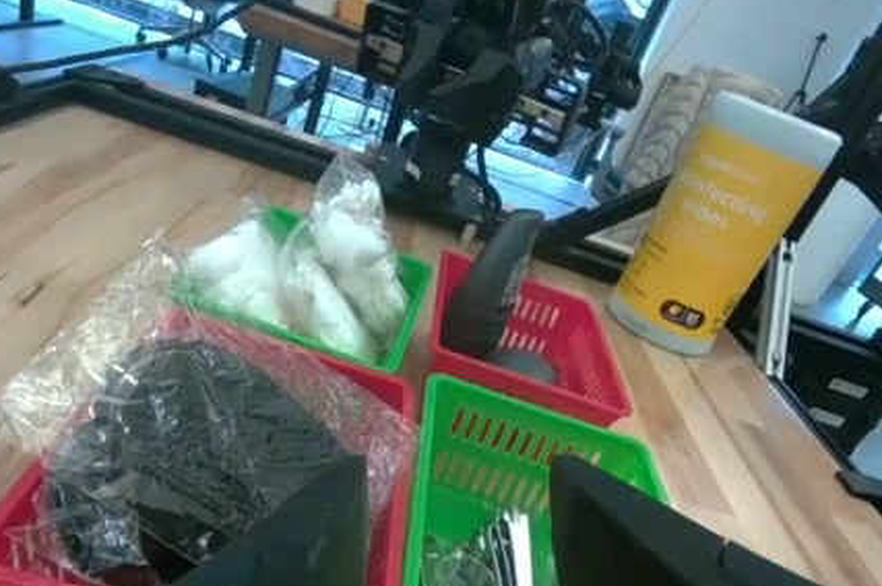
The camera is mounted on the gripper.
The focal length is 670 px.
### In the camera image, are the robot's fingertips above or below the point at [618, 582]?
Above.

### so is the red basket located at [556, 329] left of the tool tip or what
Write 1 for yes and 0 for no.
0

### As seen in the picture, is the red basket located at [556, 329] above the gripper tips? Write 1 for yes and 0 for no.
1.

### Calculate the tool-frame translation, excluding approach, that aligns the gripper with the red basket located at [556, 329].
95 mm to the right and 82 mm down.

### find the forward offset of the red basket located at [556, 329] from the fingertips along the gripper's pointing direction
About 363 mm.

